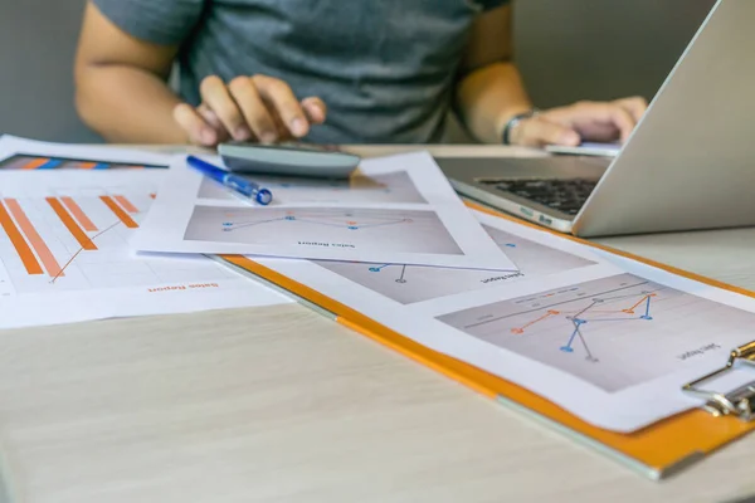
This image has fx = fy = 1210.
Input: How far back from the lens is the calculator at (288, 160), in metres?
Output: 0.868
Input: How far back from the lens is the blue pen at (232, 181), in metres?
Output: 0.829
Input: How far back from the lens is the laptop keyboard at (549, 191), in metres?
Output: 0.876
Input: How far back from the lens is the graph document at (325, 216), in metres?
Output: 0.783
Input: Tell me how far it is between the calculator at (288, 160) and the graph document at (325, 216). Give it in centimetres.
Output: 10.0
